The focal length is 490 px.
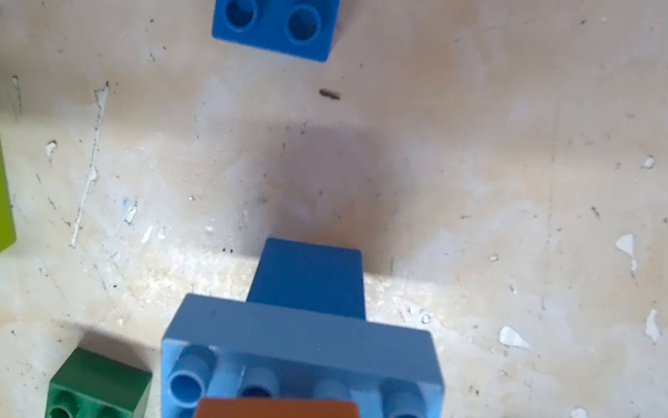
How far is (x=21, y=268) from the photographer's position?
6.72 inches

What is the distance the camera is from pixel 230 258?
0.547 ft

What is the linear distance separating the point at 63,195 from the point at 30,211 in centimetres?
1.5

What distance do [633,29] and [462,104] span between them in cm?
4.6

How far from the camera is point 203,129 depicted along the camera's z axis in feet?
0.499

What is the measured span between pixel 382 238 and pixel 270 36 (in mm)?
71

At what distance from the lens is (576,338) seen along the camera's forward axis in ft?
0.566

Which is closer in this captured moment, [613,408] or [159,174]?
[159,174]

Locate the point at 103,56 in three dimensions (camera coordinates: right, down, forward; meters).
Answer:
(-0.074, -0.046, 0.145)

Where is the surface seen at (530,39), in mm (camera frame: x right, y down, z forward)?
(54, -45, 143)

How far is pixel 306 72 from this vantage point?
0.146 m

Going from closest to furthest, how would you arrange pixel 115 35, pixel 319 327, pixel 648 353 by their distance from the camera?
pixel 319 327 < pixel 115 35 < pixel 648 353

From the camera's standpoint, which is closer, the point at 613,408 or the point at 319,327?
the point at 319,327

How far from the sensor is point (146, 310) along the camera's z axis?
0.573 ft

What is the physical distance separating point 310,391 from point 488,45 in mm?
100

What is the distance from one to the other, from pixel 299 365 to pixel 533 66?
0.100 m

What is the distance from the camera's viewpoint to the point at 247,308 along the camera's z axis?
123 millimetres

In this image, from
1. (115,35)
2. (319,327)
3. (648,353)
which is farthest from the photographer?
(648,353)

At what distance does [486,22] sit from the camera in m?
0.141

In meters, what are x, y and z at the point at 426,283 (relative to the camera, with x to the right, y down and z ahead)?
(0.029, 0.022, 0.168)

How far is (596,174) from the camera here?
155mm

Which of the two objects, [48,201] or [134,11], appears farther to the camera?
[48,201]

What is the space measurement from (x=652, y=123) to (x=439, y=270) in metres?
0.071
